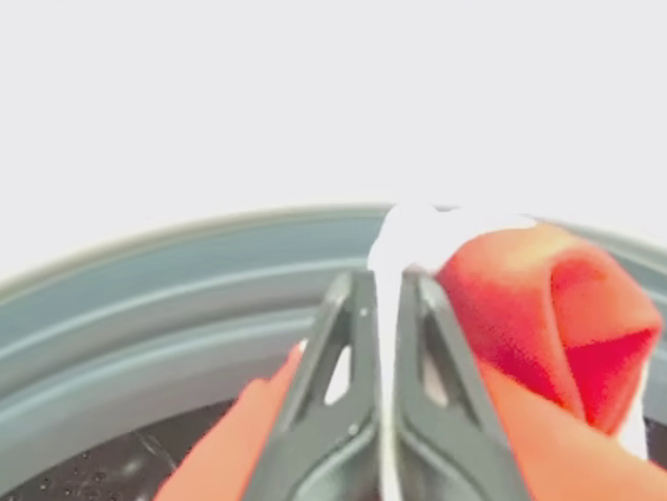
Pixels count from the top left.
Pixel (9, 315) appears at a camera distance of 5.3 inches.
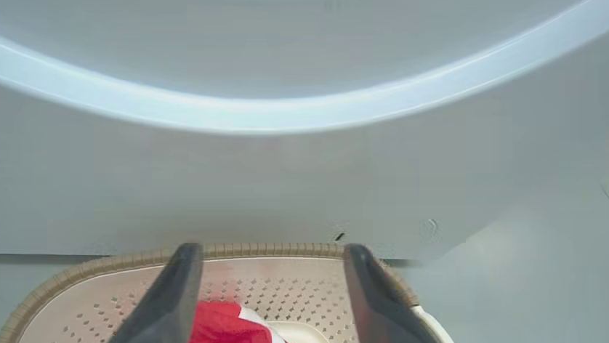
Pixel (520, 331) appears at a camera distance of 16.8 inches.
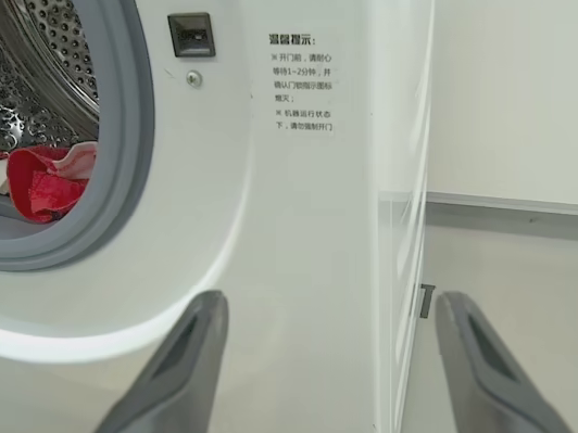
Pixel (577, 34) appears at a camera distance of 27.0 inches.
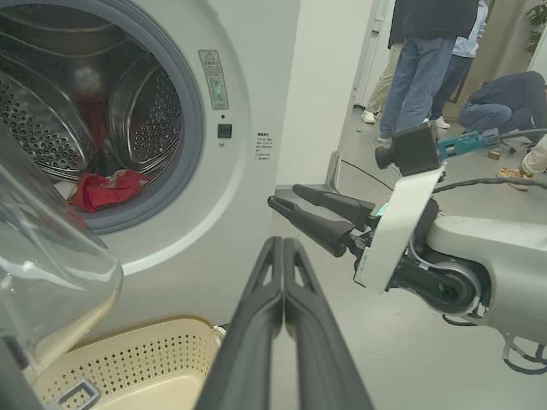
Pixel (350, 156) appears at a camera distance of 69.8 inches.
